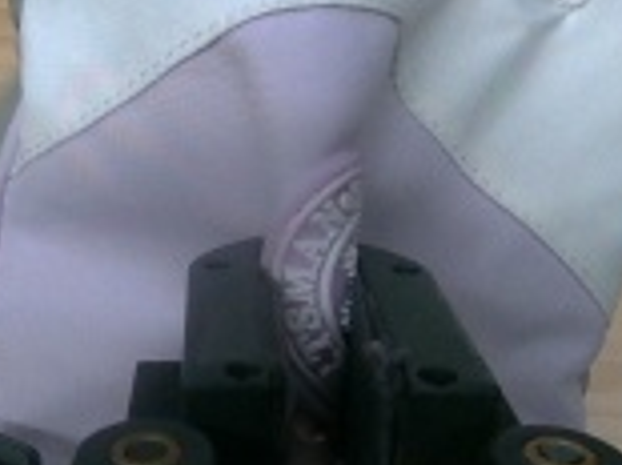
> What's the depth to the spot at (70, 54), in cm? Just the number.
10.8
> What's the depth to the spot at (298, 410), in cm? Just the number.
9.6
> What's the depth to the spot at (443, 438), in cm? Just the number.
7.6
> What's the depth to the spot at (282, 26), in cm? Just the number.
9.5
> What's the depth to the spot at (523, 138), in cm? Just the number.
12.5
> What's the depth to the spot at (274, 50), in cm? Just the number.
9.6
